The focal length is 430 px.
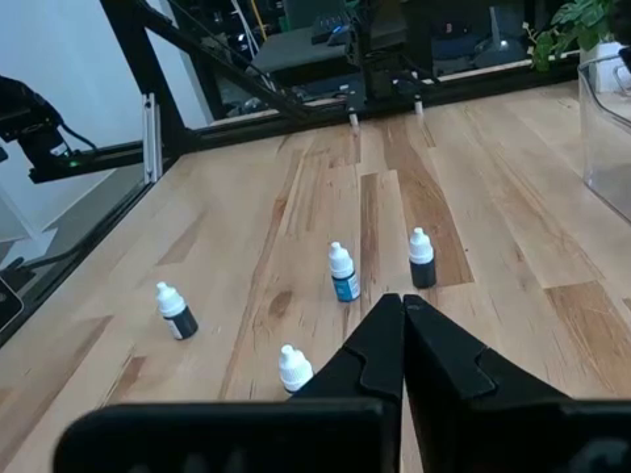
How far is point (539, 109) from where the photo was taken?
1.888 ft

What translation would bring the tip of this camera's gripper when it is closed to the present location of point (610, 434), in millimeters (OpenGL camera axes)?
(4, 2, 74)

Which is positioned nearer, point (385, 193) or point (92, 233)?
point (385, 193)

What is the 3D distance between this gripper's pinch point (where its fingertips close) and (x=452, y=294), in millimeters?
218

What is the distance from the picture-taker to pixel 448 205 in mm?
418

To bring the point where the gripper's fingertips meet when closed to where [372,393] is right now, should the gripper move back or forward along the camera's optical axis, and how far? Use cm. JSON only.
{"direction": "back", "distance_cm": 4.8}

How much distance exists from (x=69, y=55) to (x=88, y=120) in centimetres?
36.1

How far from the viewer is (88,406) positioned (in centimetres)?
30.8

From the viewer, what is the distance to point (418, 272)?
31.7 cm

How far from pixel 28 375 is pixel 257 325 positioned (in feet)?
0.600

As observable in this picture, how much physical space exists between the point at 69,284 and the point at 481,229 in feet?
1.367

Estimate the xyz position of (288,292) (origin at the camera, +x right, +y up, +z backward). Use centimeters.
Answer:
(-2.2, -4.7, -36.3)

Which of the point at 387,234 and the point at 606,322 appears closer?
the point at 606,322

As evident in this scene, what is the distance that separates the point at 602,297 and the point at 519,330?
6.3 centimetres

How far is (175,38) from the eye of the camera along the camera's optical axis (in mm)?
697

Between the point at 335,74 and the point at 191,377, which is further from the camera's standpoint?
the point at 335,74

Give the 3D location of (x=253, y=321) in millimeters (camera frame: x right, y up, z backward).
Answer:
(-48, -66, -343)

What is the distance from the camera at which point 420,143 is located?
0.569 m

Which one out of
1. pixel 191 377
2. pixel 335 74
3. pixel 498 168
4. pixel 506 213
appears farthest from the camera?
pixel 335 74

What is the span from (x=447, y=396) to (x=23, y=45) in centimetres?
295.7

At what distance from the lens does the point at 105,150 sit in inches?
31.10

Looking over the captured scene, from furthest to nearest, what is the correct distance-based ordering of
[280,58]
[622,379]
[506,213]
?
[280,58], [506,213], [622,379]

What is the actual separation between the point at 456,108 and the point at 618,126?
0.347 m

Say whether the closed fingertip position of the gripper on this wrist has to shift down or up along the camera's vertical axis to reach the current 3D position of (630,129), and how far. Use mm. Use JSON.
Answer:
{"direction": "up", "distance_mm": 99}

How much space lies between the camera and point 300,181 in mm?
555

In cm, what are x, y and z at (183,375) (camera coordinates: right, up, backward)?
(-9.2, -9.8, -31.2)

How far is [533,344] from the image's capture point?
0.254 metres
